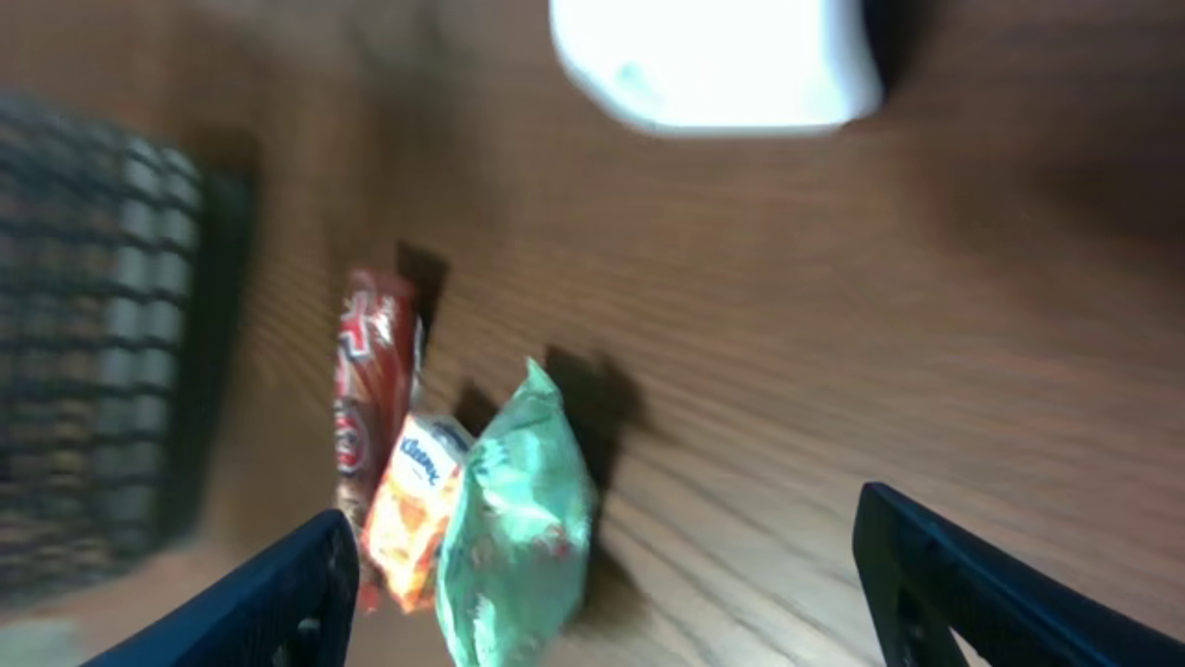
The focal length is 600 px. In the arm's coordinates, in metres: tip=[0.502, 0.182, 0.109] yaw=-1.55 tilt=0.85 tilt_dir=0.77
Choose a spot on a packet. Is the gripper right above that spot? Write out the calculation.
Packet: at (521, 528)
Going straight down, the gripper lands at: (819, 490)
Gap right in the image ≈ -0.096 m
Gap up in the image ≈ -0.017 m
Image right, in the arm's axes = (cos(yaw), sin(yaw)) = (cos(-1.55), sin(-1.55)) = (0.021, -1.000)
Image up, in the arm's axes = (-sin(yaw), cos(yaw)) = (1.000, 0.021)
Move = gap right × image right + gap up × image up = -0.096 × (0.021, -1.000) + (-0.017) × (1.000, 0.021) = (-0.019, 0.096) m
Goal = tip + move = (0.502, 0.182) + (-0.019, 0.096) = (0.483, 0.278) m
Distance to move = √((-0.019)² + 0.096²) = 0.098 m
Lined up (within 0.02 m)? 0.098 ≥ 0.02, so no
